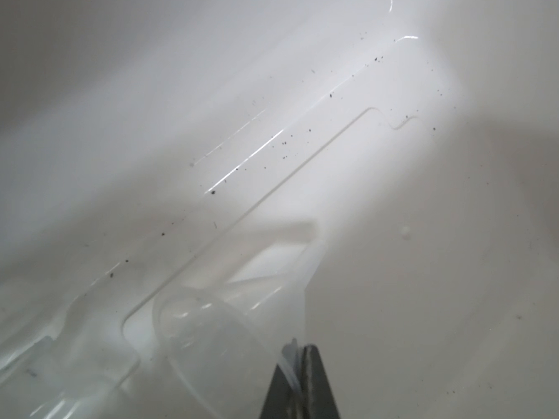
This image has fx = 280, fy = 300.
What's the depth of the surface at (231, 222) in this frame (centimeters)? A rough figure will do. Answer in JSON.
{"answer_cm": 15}
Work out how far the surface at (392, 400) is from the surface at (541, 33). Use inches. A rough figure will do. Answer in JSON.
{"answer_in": 8}
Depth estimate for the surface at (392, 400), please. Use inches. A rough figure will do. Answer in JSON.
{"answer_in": 6}
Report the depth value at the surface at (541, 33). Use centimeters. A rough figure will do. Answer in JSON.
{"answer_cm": 12}
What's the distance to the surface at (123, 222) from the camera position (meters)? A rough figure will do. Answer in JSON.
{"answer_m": 0.14}
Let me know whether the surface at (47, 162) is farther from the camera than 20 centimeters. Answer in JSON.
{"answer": false}
